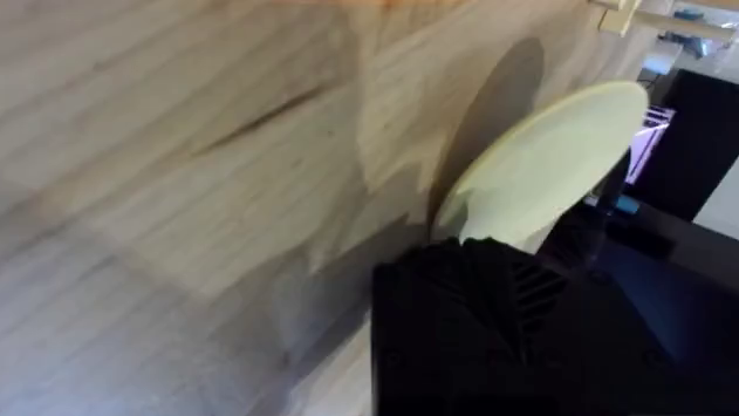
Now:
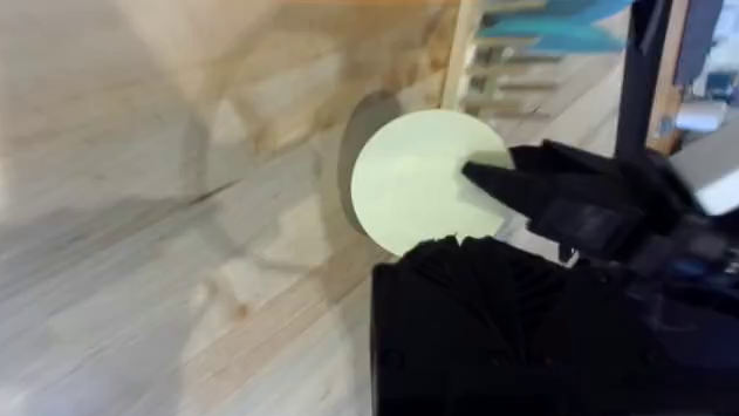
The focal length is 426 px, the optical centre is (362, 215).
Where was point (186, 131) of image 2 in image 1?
out of view
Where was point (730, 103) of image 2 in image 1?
[685, 48]
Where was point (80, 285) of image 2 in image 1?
out of view
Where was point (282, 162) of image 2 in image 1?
[419, 46]
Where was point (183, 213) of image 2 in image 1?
[193, 174]
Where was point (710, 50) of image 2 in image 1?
out of view
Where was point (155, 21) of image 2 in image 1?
out of view
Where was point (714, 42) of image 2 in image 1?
out of view
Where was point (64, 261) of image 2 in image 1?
out of view
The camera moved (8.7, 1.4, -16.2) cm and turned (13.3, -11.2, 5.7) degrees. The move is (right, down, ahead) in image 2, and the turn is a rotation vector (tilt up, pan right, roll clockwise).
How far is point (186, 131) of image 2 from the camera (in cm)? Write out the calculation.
In image 1: out of view, so can't triangulate
Depth ~ 23.0 cm
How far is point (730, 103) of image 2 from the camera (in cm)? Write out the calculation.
In image 1: (685, 48)
Lens distortion: small
Without the rotation = (685, 48) rotated by (-13.3, 11.2, -5.7) degrees = (790, 97)
Shift in x = 790 - 730 = 60 px
Pixels from centre = 790 - 362 = 428 px
Depth = (focal length * move right - pixels from centre * move ahead) / shift = (426 * 8.7 - 428 * (-16.2)) / 60 = (3706.2 - (-6933.6)) / 60 = 10639.8 / 60 = 177.3 cm
